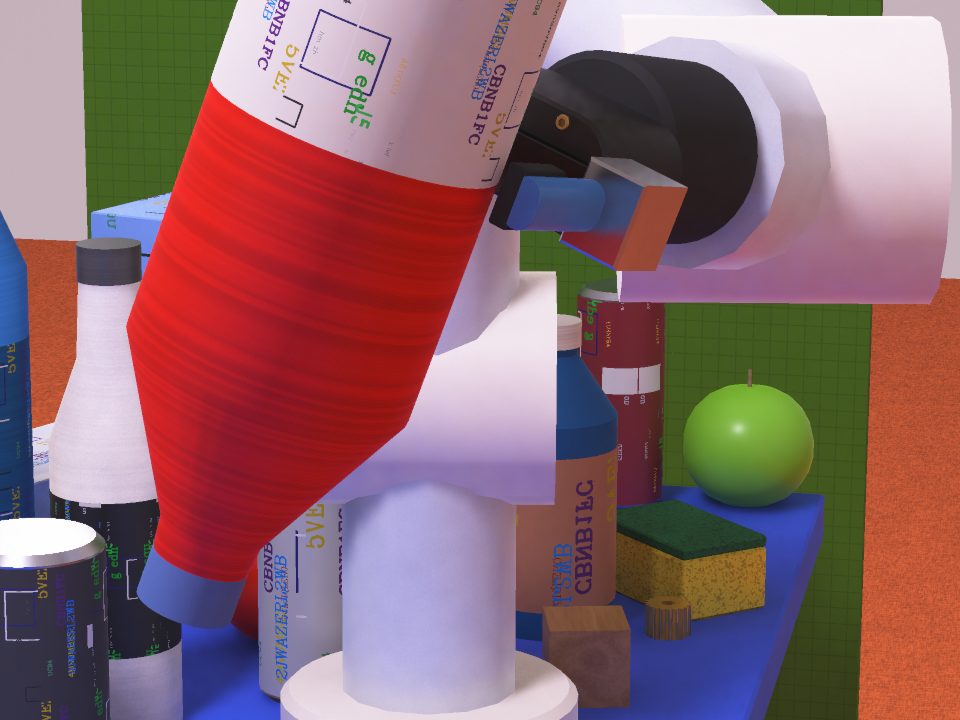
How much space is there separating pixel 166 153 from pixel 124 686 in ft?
2.495

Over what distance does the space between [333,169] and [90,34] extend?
128.4 centimetres

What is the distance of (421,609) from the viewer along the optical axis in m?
1.295

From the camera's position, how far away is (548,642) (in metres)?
1.416

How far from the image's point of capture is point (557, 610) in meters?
1.440

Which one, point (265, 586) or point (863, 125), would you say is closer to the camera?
point (863, 125)

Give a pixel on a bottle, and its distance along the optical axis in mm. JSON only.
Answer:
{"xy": [313, 261], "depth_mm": 812}

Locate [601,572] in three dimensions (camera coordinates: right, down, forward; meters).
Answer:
(0.063, 0.110, 1.521)

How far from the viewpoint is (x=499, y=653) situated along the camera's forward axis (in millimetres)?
1316

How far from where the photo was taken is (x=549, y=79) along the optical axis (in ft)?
3.088

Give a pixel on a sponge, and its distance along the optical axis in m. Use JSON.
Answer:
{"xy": [689, 559], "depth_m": 1.540}

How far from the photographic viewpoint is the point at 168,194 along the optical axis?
63.97 inches

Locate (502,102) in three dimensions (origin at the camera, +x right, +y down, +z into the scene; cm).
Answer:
(0.6, -7.2, 81.8)

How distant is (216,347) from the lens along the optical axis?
82.2 cm

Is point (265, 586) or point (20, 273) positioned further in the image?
point (20, 273)

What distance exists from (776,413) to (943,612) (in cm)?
212.9

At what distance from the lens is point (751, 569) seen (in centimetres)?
156.3

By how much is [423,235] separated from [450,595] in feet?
1.627
